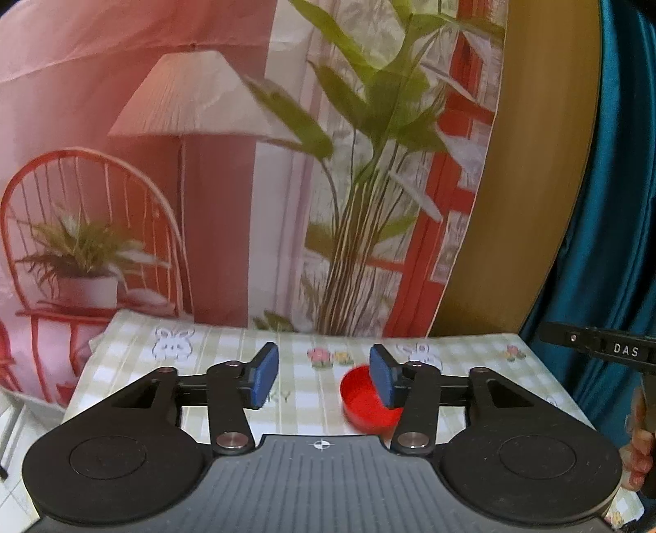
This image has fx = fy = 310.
Query: Is the distance from the camera to point [226, 140] smaller than the distance from the camera to point [556, 123]?
Result: yes
Query: Tell me which of point [340, 27] and point [406, 129] sits nearer to the lens. Answer in a sentence.
Result: The nearer one is point [340, 27].
Query: How far do you reckon point [228, 178] is from point [340, 27]? A rough figure will do. Tell me briefly.
Result: Just about 11 inches.
Query: Compute the norm of the vector from point [524, 145] to point [556, 123]. A rough figure will do. Answer in a sentence.
Result: I get 5 inches.
Query: How far back from the lens is point [524, 145]? A rough figure will do. Tell me briefly.
Result: About 19 inches from the camera.
Query: Let me check the distance from point [406, 129] to point [226, 140]. A rough figure will do. Tell me briefly.
Result: Around 11 inches, point to point.
